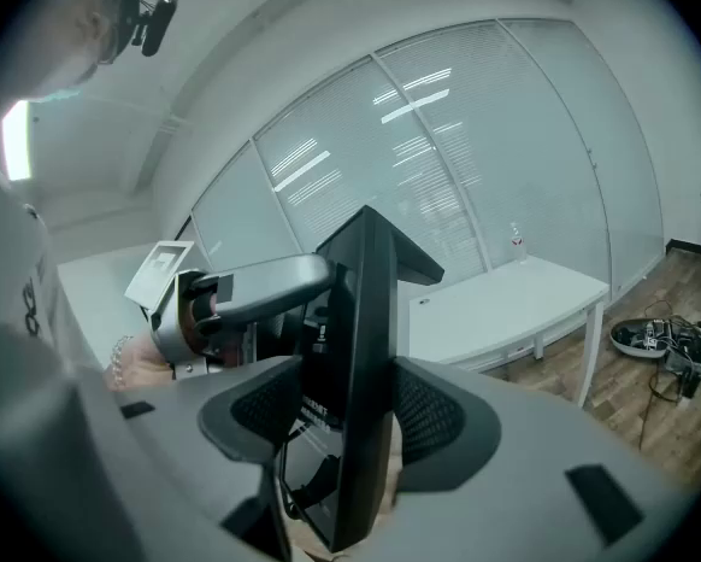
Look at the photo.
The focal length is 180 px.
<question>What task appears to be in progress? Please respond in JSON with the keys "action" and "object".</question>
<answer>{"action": "gripping", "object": "dark angular object"}</answer>
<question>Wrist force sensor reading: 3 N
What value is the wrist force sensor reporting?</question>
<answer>3 N</answer>
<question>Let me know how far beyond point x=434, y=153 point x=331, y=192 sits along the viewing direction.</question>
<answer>9.1 inches</answer>
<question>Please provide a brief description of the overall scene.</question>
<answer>A gripper holds a dark, angular object in the foreground, while a person wearing a bracelet is partly visible on the left. Behind it are a white table with a clear bottle on it and a wall of large glass panels with blinds. On the right, a container and a tangle of cables and dark items rest on the floor.</answer>
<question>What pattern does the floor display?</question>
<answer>Wood-grain planks</answer>
